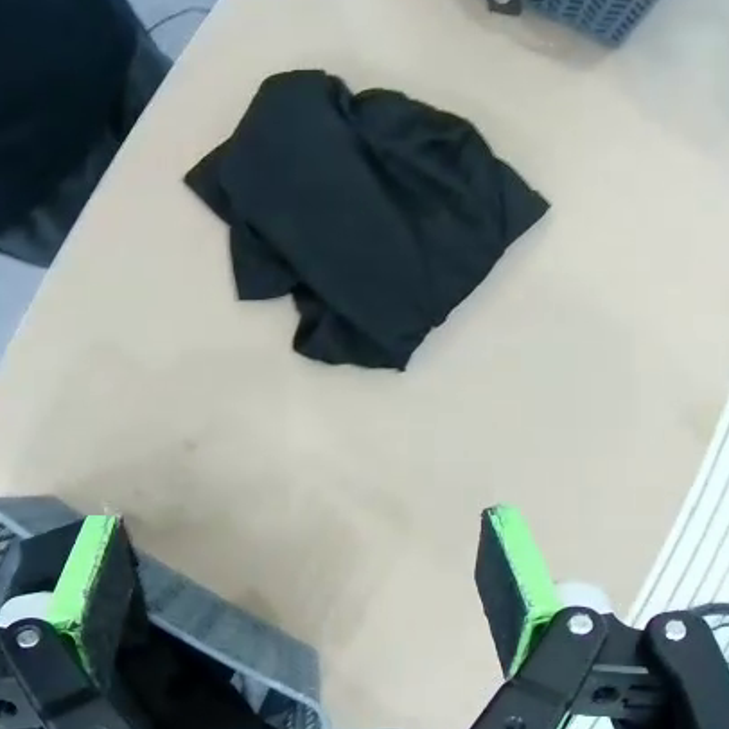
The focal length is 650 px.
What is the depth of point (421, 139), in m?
0.48
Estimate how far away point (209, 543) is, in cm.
51.0
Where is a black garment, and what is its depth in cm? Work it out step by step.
Position in the image: (368, 205)
Endpoints: (247, 113), (457, 304)
Size in the image = √((457 − 247)² + (304 − 113)²) = 284 px
Physical size ≈ 22.6 cm
Depth = focal length × physical size / size in the image = 650 × 22.6 / 284 = 51.7 cm
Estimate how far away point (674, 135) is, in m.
0.53
